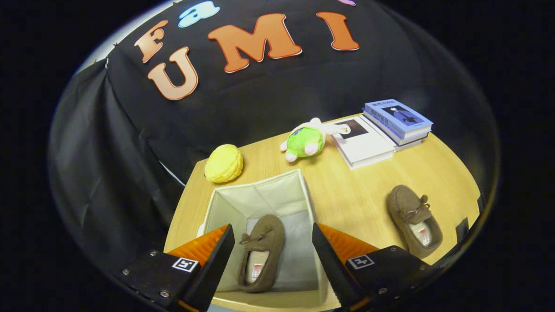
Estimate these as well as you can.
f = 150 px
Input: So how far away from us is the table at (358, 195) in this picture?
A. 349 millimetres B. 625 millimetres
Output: A
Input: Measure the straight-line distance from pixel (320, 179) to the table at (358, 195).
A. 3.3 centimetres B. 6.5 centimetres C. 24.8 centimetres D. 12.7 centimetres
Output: D
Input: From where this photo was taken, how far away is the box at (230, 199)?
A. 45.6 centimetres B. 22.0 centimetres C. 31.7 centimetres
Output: C
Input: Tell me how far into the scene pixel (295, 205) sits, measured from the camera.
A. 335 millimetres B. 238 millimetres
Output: A
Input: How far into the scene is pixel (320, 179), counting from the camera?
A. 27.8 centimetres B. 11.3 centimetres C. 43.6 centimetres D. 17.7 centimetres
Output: C
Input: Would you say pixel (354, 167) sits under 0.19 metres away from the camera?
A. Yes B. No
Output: B
